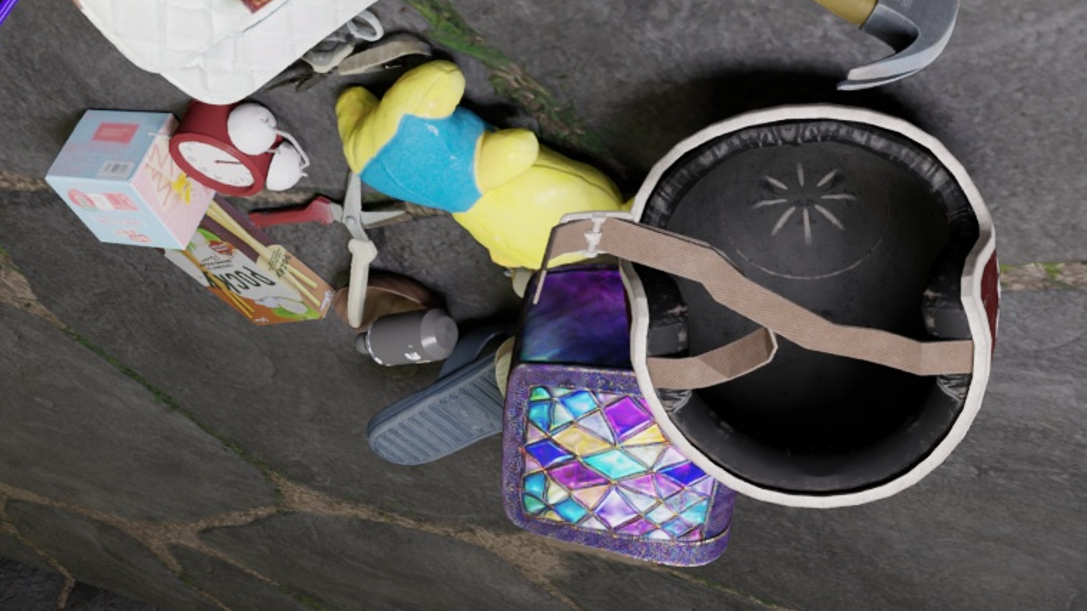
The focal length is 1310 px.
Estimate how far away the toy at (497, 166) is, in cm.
94.2
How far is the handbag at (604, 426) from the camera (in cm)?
99.0
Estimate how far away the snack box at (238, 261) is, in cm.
124.0
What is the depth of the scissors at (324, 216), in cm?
113.3
